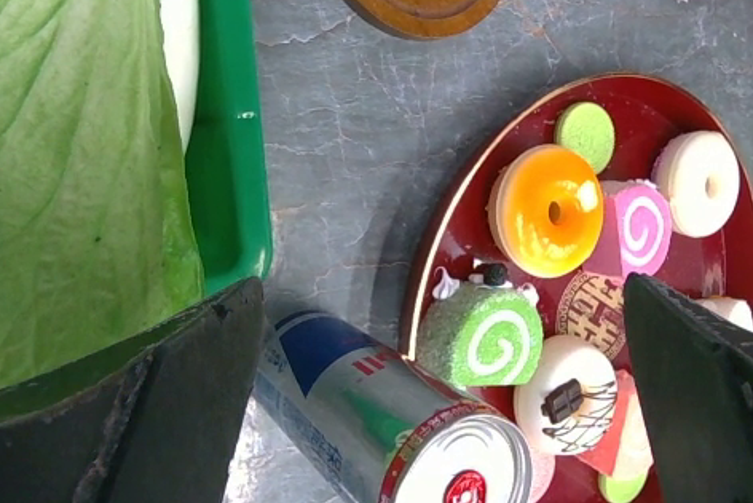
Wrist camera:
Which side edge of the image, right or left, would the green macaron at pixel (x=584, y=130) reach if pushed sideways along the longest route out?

Left.

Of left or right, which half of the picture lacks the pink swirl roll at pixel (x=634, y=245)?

Left.

